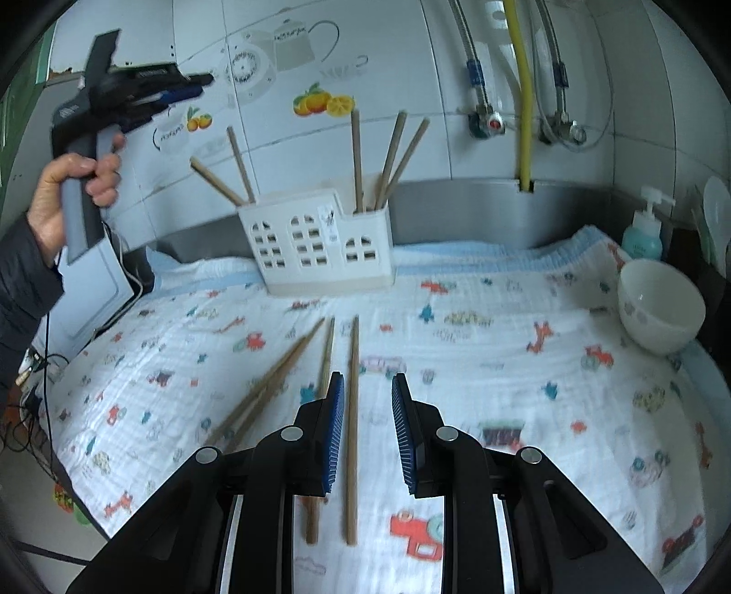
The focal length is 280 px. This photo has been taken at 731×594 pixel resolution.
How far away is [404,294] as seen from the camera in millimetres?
352

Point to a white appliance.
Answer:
(92, 293)

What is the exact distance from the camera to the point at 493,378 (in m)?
0.223

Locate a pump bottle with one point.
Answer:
(644, 229)

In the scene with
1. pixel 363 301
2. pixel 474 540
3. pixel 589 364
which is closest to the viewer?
pixel 474 540

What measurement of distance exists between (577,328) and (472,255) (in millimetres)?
211

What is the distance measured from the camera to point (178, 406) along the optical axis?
25.0cm

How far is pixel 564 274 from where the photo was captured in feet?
1.065

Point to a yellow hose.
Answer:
(526, 92)

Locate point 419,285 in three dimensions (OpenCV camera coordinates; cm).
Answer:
(7.3, -3.4, 36.5)

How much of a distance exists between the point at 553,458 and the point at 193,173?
67.6cm

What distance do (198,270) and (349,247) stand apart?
1.198ft

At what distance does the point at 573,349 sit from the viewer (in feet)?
0.729

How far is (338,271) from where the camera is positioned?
35.8 cm

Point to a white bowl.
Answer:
(660, 311)

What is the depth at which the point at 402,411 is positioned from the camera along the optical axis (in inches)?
3.72

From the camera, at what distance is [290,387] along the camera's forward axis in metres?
0.252

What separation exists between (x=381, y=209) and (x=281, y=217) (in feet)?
0.402

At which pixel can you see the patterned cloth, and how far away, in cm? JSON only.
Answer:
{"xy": [503, 366], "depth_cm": 23.0}

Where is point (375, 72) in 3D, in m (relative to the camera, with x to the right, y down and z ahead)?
(0.017, -0.360, 0.312)

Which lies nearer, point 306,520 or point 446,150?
point 306,520

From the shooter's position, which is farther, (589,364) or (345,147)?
(345,147)

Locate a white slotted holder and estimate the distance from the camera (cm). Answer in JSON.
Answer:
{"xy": [320, 242], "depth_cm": 33.6}
